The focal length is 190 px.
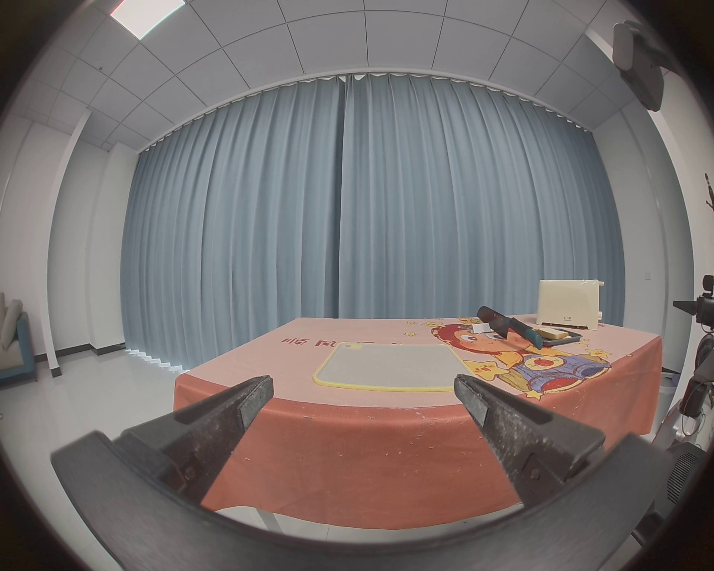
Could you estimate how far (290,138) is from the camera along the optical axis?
1294 millimetres

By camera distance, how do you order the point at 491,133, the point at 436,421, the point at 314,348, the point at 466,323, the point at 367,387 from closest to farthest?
1. the point at 436,421
2. the point at 367,387
3. the point at 314,348
4. the point at 466,323
5. the point at 491,133

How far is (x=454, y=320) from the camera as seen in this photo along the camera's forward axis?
704 millimetres

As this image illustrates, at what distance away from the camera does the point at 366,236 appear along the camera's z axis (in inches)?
49.98

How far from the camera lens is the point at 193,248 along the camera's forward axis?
1404 mm

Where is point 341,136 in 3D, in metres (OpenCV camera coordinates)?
(-0.121, -1.154, 1.265)

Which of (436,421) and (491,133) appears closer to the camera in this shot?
(436,421)

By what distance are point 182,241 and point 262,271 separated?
964 millimetres

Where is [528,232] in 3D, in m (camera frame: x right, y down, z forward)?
(1.325, -0.413, 1.165)

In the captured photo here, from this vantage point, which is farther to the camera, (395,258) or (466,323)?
(395,258)

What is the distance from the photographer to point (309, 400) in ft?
0.737

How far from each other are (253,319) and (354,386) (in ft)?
4.470

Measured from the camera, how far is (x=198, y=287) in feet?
4.627

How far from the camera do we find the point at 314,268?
4.240 feet

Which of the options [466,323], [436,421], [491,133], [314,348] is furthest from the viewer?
[491,133]

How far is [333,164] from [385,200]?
468mm

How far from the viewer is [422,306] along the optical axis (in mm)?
1246

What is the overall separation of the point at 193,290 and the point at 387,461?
1956mm

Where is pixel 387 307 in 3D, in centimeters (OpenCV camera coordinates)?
(20.5, 14.2, 129.5)

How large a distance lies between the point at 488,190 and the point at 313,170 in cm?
131.3

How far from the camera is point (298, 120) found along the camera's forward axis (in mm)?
1297

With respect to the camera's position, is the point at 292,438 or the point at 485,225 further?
the point at 485,225

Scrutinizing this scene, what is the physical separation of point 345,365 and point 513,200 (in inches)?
66.65
